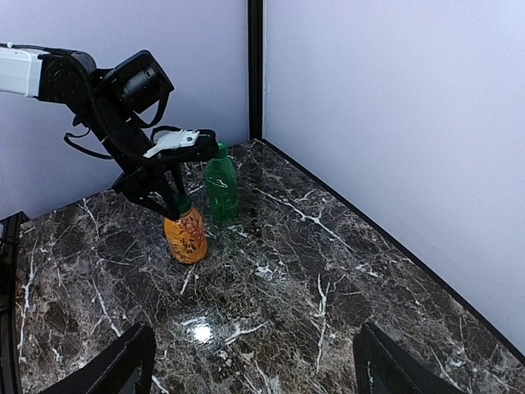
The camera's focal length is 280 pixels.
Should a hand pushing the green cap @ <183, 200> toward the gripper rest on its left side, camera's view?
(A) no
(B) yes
B
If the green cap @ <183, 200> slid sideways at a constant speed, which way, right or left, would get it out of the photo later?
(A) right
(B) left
A
